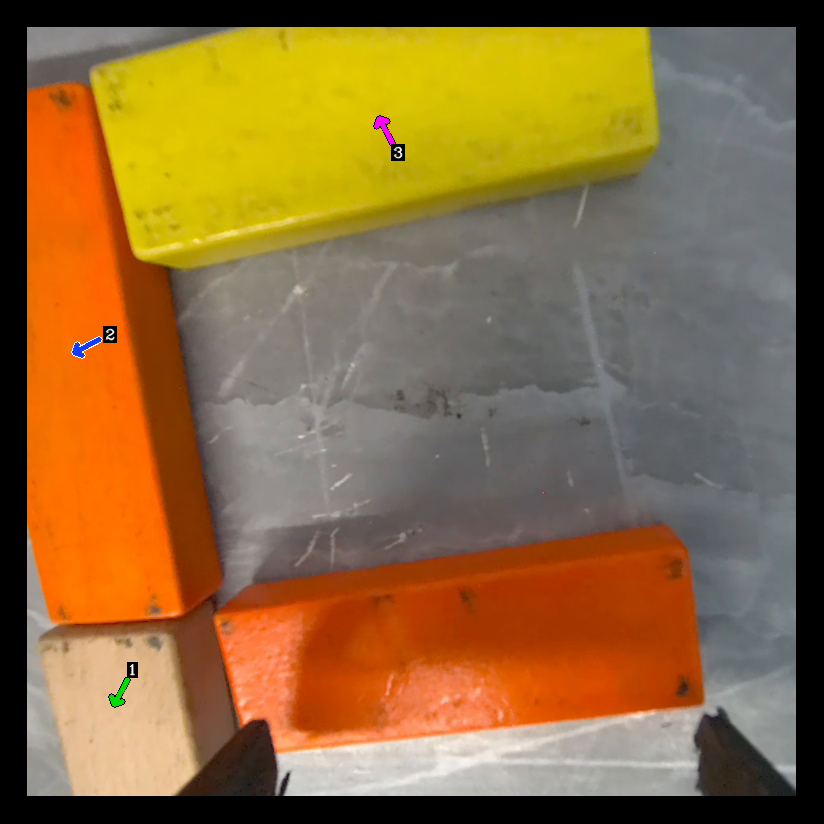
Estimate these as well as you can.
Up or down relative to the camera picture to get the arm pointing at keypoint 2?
up
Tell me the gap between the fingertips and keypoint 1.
3.0 in
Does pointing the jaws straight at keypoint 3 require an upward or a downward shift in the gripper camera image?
up
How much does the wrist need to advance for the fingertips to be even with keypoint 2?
1.2 in
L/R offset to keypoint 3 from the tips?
left: 0.7 in
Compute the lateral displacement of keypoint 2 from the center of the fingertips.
left: 3.0 in
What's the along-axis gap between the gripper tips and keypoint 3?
1.4 in
